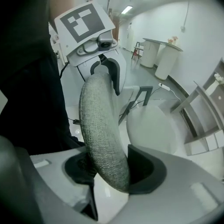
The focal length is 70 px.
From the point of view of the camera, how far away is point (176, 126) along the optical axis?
0.896 metres

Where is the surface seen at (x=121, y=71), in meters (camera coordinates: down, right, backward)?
(-0.102, 0.021, -0.147)

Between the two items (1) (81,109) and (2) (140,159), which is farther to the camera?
(1) (81,109)

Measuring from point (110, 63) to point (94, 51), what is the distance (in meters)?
0.052

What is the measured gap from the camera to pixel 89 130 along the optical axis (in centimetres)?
7.5

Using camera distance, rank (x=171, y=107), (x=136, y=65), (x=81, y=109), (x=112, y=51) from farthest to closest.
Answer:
(x=136, y=65) → (x=171, y=107) → (x=112, y=51) → (x=81, y=109)

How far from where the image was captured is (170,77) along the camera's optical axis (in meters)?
1.232

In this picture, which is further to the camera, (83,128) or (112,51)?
(112,51)

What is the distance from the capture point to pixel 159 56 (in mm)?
1299

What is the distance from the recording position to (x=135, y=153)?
78mm

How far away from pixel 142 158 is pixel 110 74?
0.206 metres

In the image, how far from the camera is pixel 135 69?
4.680ft

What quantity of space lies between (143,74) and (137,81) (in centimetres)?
42.8

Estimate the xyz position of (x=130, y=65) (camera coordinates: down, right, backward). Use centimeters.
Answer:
(-127.3, 49.9, -155.1)

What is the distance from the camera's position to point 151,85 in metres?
1.045

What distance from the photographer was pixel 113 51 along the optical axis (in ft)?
0.395

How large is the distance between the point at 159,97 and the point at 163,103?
157mm
